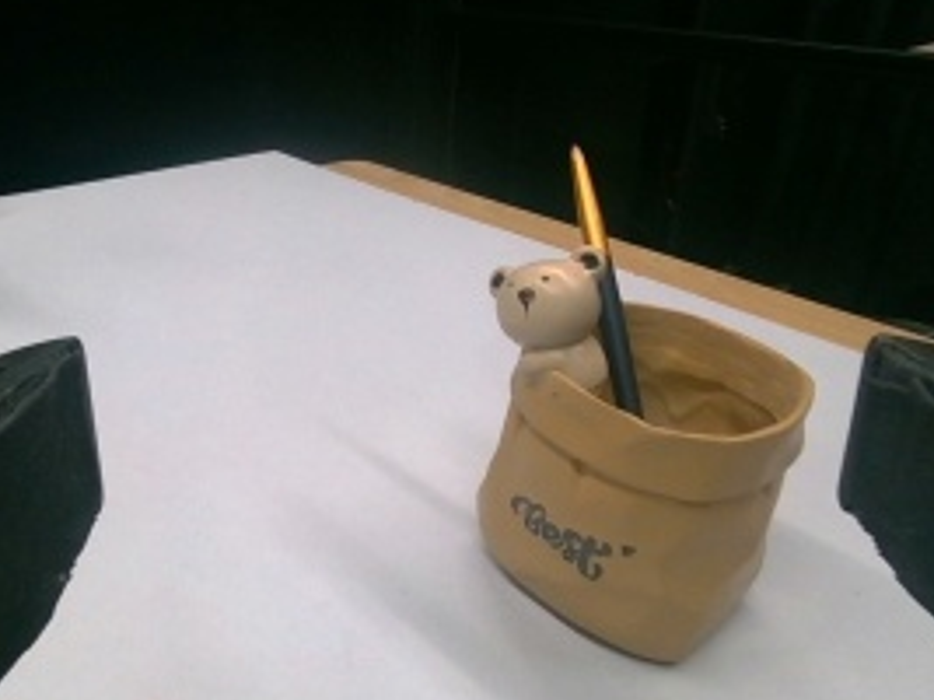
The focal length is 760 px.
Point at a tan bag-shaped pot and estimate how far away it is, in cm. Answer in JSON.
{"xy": [624, 502], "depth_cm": 19.1}
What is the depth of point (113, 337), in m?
0.38
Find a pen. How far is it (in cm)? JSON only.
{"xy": [606, 313], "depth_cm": 21.3}
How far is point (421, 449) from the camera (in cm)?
29.9
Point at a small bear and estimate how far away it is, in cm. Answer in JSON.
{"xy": [543, 292], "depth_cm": 19.6}
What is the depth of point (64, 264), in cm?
45.7
